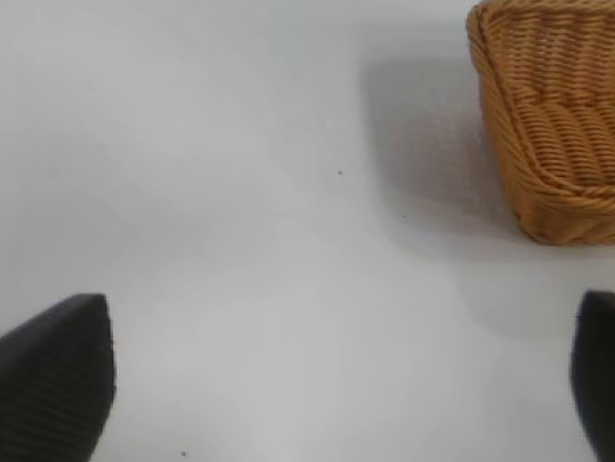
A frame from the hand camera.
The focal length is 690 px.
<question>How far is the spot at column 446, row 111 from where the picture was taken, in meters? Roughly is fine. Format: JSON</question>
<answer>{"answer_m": 0.53}</answer>
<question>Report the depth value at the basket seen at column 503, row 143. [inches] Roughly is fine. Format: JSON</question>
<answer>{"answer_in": 16}</answer>
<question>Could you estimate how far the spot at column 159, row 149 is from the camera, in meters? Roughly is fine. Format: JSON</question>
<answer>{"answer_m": 0.49}</answer>
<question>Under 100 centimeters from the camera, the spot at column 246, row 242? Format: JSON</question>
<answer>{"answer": true}</answer>
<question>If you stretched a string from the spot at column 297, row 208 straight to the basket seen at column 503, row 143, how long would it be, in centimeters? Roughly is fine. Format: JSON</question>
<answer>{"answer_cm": 14}</answer>
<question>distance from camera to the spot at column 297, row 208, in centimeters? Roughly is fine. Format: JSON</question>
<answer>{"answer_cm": 46}</answer>
